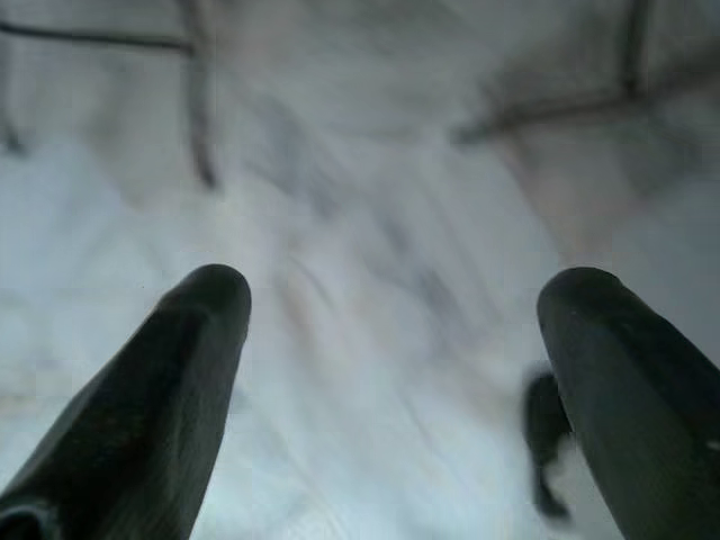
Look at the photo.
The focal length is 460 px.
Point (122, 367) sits 64 mm from the camera.
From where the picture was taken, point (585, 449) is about 83 mm away.
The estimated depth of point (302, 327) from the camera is 732 mm.
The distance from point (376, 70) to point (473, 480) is 707 mm.
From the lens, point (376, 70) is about 842 mm away.
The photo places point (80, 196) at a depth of 890 mm.
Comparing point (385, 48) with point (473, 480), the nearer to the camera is point (473, 480).
